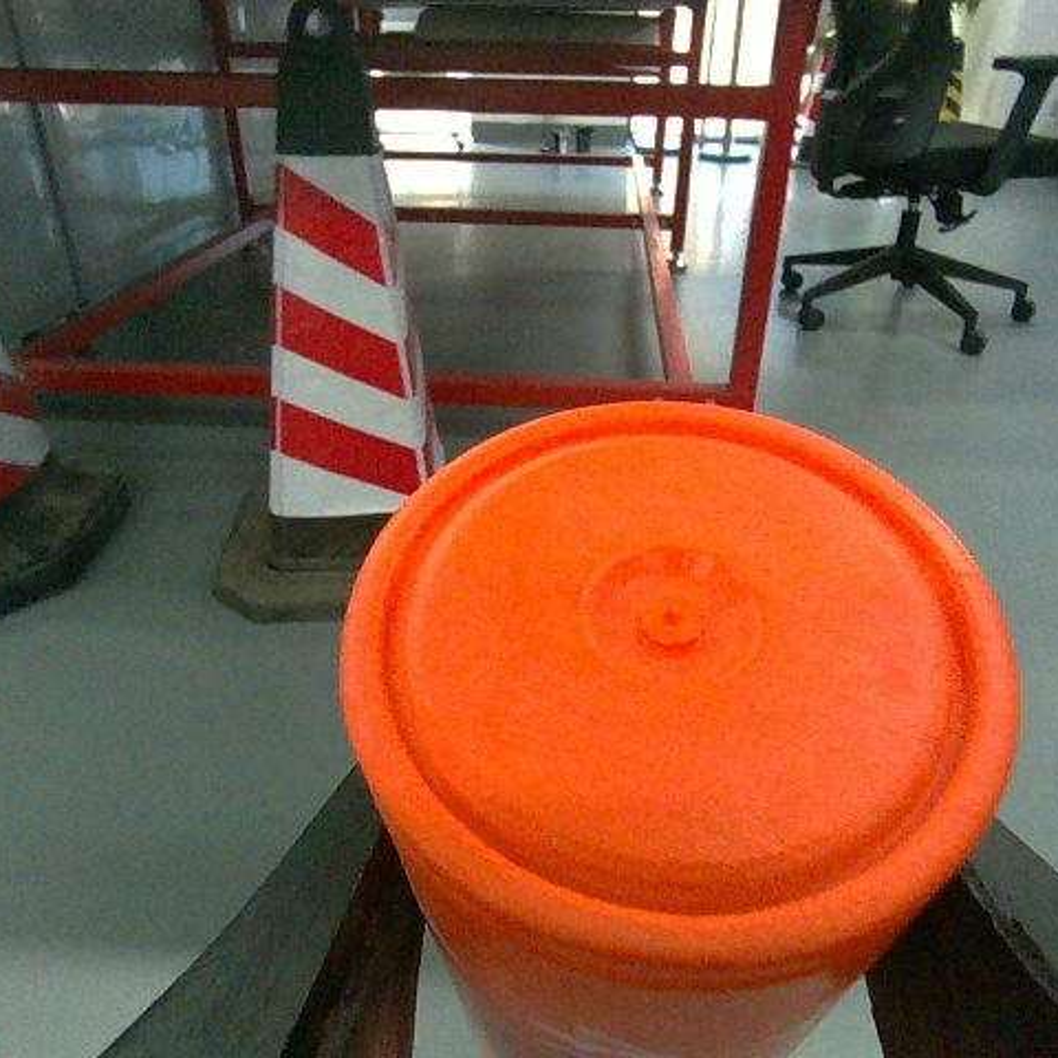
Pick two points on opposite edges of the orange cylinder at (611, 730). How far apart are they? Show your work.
Physical span ≈ 4.7 cm
Edges: (347, 730), (1019, 730)
Span in pixels = 1019 - 347 = 672 px
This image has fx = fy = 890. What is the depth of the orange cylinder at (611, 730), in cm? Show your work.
Depth = focal length × physical span / span in pixels = 890 × 4.7 / 672 = 6.2 cm
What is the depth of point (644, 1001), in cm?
6.1
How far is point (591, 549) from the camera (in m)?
0.067
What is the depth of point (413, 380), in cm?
107.5
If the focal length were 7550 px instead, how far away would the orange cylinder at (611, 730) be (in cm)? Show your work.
Depth = focal length × physical span / span in pixels = 7550 × 4.7 / 672 = 52.8 cm
